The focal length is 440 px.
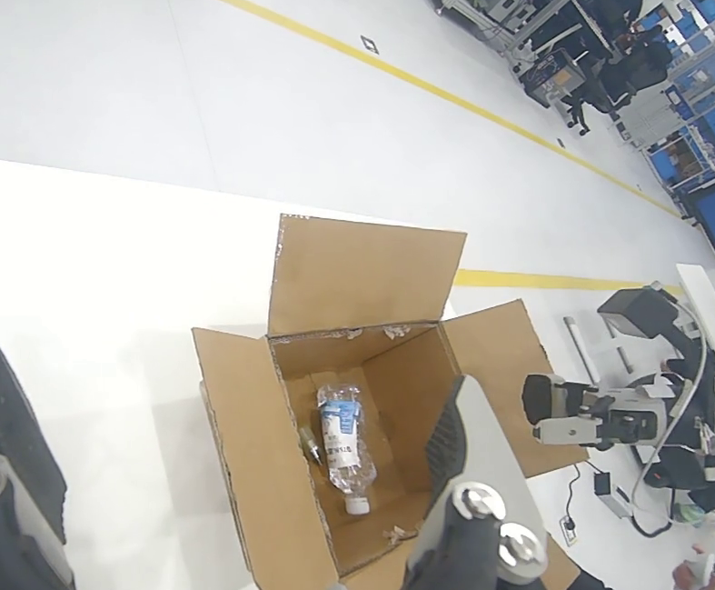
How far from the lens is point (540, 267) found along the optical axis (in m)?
3.487

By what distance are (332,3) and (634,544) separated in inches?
149.65

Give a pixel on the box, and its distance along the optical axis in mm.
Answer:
[240, 429], 311 mm

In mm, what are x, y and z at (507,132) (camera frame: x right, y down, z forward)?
(1253, -1378, 4309)

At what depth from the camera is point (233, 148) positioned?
176.5 cm

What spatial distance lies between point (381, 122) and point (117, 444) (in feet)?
8.641

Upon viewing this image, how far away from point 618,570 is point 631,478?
0.708 metres

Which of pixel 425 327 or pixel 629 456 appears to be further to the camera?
pixel 629 456

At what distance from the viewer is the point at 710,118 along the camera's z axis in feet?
24.003

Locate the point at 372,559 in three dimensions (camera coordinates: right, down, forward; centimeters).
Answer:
(1.9, 25.0, 39.7)

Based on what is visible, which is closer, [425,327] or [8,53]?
[425,327]

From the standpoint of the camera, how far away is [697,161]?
7663mm

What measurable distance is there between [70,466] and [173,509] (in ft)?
0.405

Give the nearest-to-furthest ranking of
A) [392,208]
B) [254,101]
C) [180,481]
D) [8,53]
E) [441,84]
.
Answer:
1. [180,481]
2. [8,53]
3. [254,101]
4. [392,208]
5. [441,84]

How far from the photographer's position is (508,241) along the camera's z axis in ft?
10.786

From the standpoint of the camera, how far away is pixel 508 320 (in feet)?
2.184

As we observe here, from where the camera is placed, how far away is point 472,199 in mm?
3173

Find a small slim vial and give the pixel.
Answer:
[312,442]

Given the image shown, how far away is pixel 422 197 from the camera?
8.851 feet
